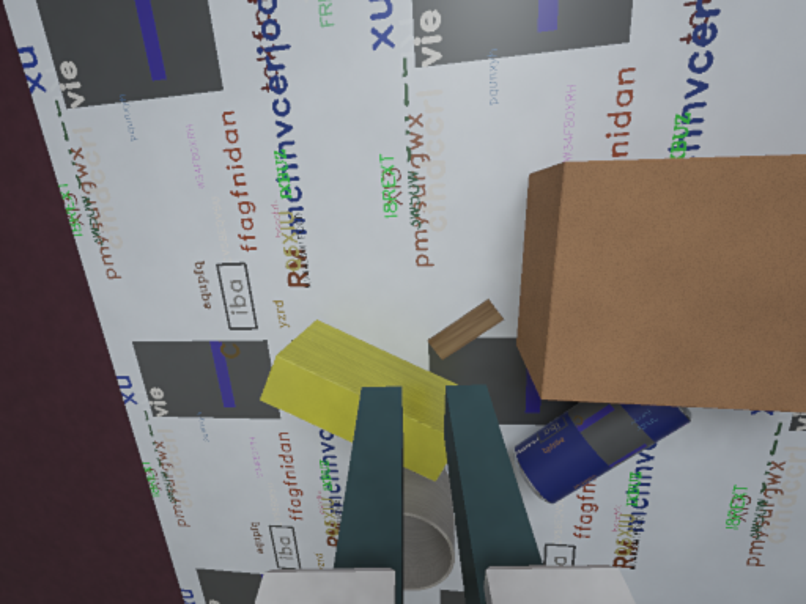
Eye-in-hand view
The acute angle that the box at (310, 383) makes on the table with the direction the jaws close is 25°.
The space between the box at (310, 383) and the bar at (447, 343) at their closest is 0.018 m.
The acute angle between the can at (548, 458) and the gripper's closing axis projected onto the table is 43°.
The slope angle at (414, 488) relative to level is 88°.
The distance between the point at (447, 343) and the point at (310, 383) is 0.125 m.
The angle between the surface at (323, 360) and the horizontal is 90°.
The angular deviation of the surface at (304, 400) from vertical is 90°.
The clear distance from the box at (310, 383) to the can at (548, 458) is 0.067 m.
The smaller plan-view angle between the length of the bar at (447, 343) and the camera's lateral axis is 38°.
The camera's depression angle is 73°.
